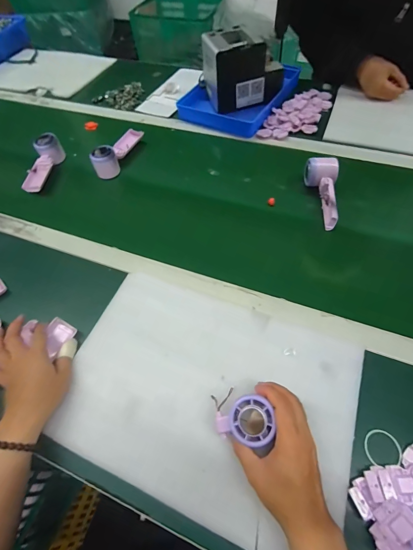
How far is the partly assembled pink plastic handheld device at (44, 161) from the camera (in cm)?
71.0
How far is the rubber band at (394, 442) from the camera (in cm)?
37.2
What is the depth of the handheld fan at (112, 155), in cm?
72.2
